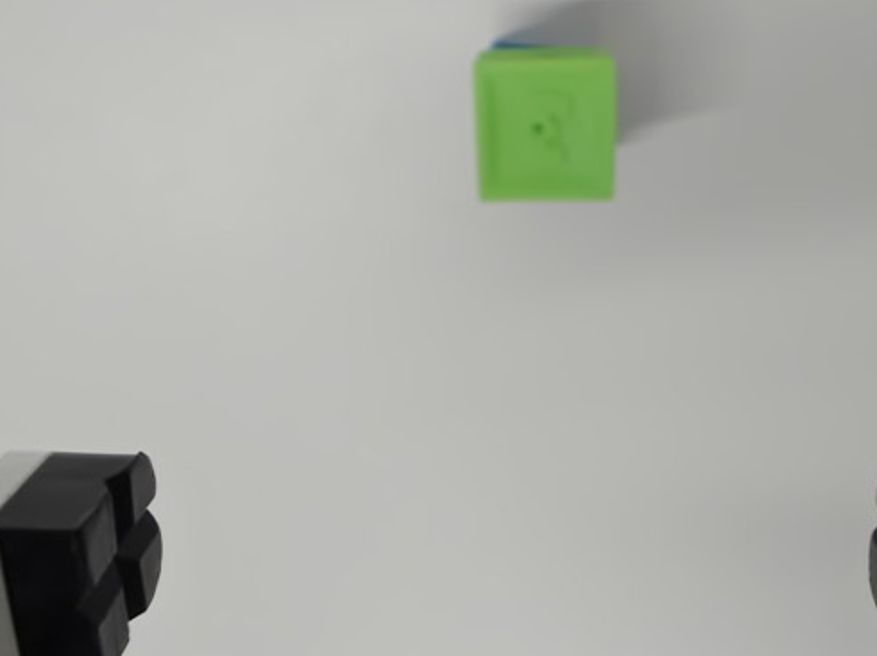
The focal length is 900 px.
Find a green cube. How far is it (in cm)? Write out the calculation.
Pixel: (546, 99)
Endpoints: (476, 124), (616, 124)
Apparent size = 616 - 476 = 140 px
Physical size ≈ 5.4 cm
Depth = focal length · physical size / apparent size = 900 · 5.4 / 140 = 34.7 cm
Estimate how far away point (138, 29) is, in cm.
44.6
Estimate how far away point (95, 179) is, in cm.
46.8
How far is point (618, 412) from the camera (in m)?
0.498
